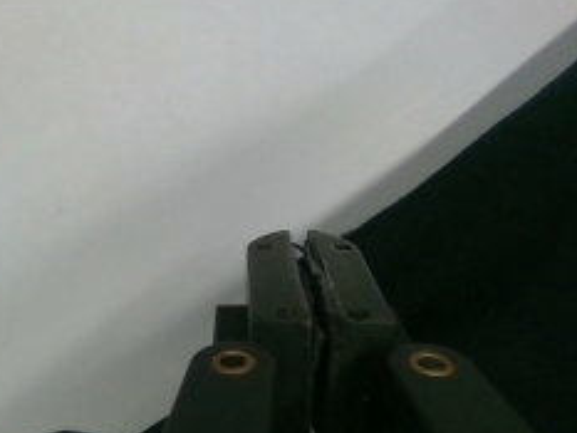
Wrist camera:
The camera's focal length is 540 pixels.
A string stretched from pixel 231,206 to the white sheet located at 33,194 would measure 0.075 m.
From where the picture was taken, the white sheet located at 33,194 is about 0.196 m away.
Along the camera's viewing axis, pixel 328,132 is 0.216 m out.
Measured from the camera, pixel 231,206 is 0.199 m away.
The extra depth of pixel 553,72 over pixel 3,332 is 0.060 m.
